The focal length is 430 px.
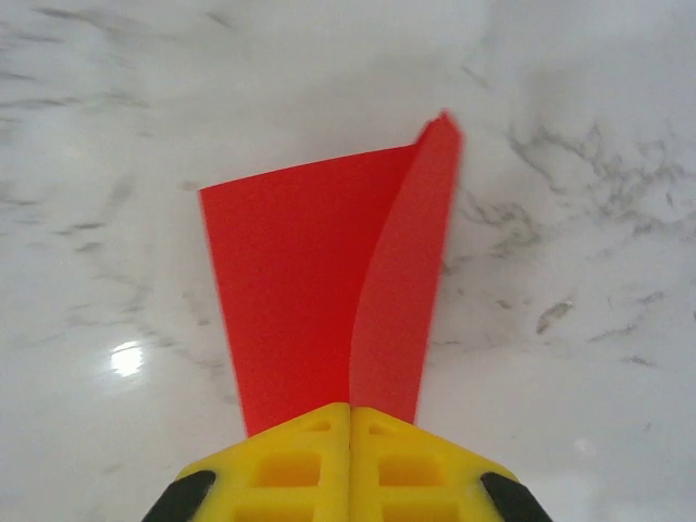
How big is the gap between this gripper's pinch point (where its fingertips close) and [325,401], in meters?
0.042

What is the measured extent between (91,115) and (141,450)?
11.2cm

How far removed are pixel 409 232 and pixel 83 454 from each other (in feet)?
0.429

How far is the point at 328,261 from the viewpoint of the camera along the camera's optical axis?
13.4 centimetres

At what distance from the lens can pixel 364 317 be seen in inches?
5.10

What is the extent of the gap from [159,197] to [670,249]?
0.170 m

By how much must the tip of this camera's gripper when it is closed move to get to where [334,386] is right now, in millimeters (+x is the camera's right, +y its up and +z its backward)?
(-5, -2, -40)

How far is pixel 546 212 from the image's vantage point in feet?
0.462

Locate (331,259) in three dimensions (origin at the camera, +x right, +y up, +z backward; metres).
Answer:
(-0.005, 0.002, -0.134)

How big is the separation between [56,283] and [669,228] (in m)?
0.204

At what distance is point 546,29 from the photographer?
0.139 meters

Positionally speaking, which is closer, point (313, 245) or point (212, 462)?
point (212, 462)

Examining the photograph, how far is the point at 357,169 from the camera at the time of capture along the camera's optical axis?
0.137m

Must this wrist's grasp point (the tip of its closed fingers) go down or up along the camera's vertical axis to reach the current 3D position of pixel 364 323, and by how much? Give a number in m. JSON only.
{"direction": "up", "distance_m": 0.018}

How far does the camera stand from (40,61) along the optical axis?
0.138 metres

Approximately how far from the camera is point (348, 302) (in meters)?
0.134

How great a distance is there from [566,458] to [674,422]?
1.52 inches

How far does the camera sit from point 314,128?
0.139m

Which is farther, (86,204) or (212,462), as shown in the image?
(86,204)

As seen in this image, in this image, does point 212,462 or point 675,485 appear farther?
point 675,485

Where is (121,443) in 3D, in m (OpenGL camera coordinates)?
(-0.076, -0.060, -0.142)

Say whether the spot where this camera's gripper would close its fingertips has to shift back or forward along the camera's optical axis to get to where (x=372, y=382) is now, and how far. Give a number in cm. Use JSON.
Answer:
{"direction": "forward", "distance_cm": 3.5}

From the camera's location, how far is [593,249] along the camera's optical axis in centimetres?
14.1

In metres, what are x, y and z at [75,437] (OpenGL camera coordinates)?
(-0.091, -0.058, -0.142)

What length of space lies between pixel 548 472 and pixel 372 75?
0.476 ft
